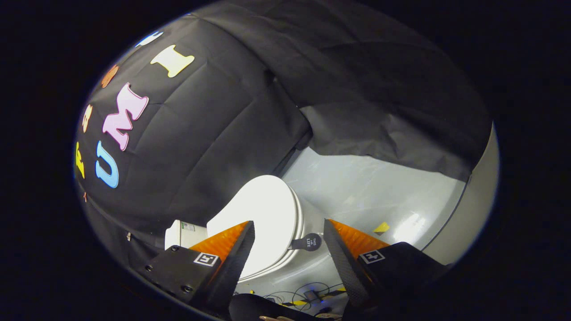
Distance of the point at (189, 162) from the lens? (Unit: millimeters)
That's 647 millimeters.
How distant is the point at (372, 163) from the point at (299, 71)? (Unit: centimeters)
They're about 65.7 centimeters apart.
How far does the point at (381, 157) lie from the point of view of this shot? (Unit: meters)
Estimated at 0.695 meters.
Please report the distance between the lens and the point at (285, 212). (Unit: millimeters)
Close to 354 millimeters.
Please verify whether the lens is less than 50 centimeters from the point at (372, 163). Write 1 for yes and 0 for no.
0
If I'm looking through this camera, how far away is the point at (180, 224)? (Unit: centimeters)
Estimated at 45.4 centimeters.
